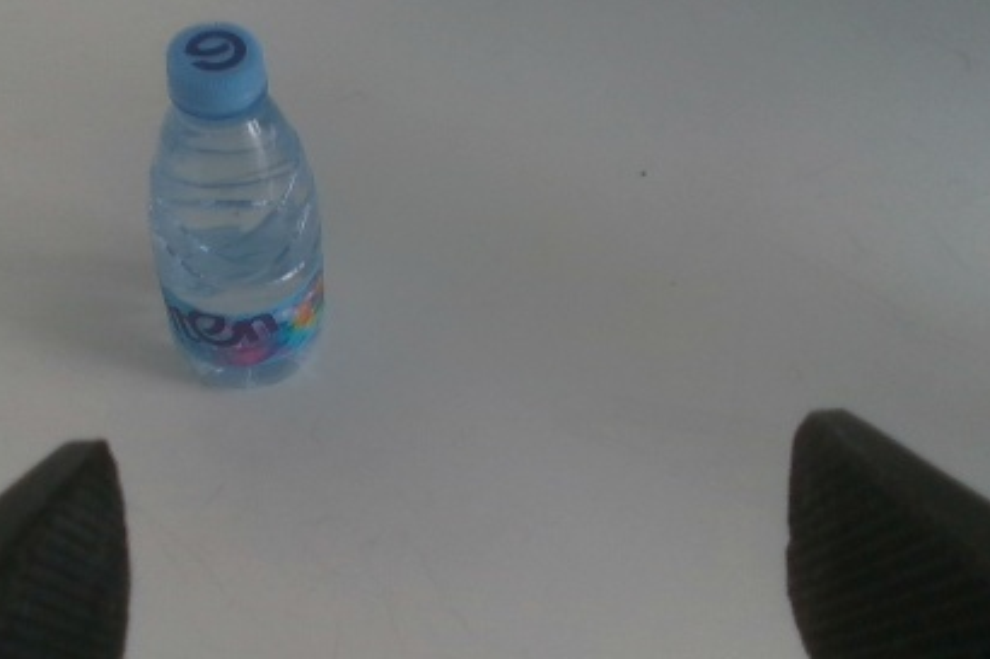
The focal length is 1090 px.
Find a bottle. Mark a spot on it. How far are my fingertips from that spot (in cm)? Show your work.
Where the fingertips would meet: pixel (467, 509), depth ≈ 11.9 cm
Bottle: pixel (230, 179), depth ≈ 38.8 cm
Ahead = object depth - fingertip depth = 38.8 - 11.9 = 26.9 cm
Right of the fingertips ≈ -7.5 cm
Down from the fingertips ≈ -4.7 cm
Distance = √(ahead² + right² + down²) = √(26.9² + (-7.5)² + (-4.7)²) = 28.3 cm
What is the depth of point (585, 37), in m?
0.628
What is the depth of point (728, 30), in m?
0.634
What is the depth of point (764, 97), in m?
0.598
